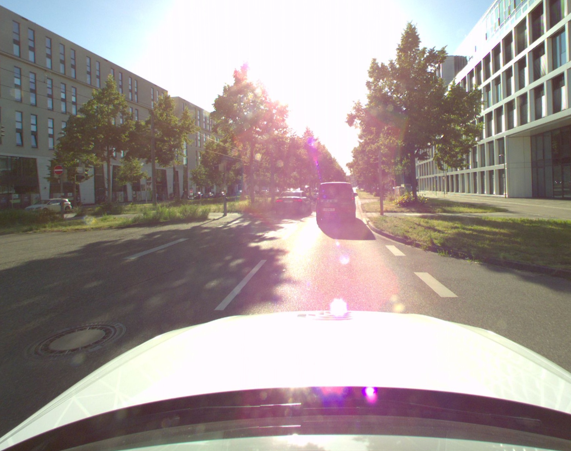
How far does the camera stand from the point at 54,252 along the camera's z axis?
29.8ft

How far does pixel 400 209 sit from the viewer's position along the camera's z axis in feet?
65.1

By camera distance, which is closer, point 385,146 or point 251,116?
point 251,116

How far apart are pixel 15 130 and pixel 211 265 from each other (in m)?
52.7

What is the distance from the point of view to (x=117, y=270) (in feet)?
22.5

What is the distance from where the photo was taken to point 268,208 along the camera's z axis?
2292cm

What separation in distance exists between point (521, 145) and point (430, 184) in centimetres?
3829

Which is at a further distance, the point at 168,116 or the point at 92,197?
the point at 92,197

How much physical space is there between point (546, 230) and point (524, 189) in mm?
28223

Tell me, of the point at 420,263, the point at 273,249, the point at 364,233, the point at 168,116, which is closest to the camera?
the point at 420,263

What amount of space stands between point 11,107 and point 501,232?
56.3 m

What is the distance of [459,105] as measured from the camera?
1752 cm

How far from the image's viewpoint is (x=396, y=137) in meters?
19.0

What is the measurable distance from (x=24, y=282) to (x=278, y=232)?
22.4ft

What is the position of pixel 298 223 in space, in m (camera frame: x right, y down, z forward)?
(0.60, -0.10, 14.08)

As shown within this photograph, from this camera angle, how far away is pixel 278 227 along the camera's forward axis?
12.8 m

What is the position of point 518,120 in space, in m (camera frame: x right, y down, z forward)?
(22.79, -9.96, 29.28)

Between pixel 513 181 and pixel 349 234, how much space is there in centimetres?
3100

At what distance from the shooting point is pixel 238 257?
7.71 meters

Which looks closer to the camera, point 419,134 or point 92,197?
point 419,134

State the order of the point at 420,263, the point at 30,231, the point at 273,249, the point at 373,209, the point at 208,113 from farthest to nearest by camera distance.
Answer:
the point at 208,113, the point at 373,209, the point at 30,231, the point at 273,249, the point at 420,263

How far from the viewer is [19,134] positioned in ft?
153

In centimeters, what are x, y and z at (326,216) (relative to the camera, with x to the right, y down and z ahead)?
(176, -38, 1380)
